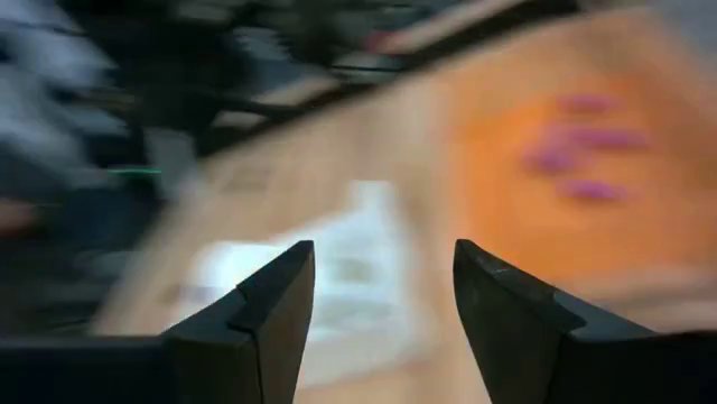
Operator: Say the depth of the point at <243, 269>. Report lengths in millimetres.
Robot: 380 mm
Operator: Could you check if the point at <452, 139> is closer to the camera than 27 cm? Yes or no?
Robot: no
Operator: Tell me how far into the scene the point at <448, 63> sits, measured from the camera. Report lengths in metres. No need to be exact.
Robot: 0.60 m
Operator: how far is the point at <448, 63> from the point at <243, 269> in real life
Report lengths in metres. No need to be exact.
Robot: 0.46 m
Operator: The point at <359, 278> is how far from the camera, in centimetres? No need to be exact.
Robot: 37 cm
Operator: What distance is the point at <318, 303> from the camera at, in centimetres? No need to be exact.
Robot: 37 cm
